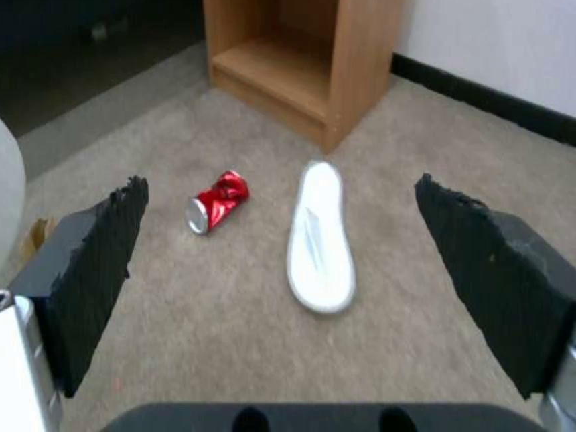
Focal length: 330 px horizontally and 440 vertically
### How far apart are the crushed red can and the floor slipper in real space, point to point?
191 millimetres

### Checking: how far is the floor slipper from my camera right now?
540 millimetres

### How wide is the floor slipper, for grasping purposes?
101 millimetres

### Actual length of the floor slipper, please.
243 millimetres

